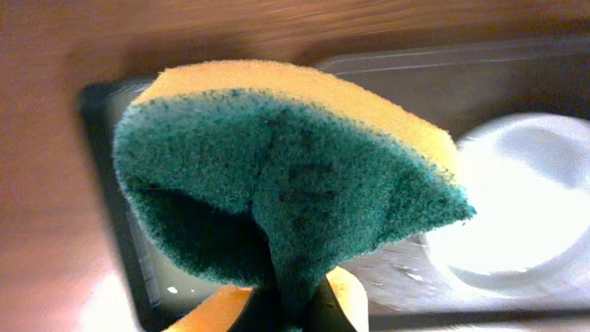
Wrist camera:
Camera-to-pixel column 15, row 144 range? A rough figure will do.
310mm.

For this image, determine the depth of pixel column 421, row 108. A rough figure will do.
287mm.

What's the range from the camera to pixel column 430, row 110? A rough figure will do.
287mm.

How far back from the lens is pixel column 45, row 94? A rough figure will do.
296mm.

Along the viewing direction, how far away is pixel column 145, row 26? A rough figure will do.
279mm.

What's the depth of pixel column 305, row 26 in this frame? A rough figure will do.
274mm.

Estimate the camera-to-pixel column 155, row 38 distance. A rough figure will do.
281mm.

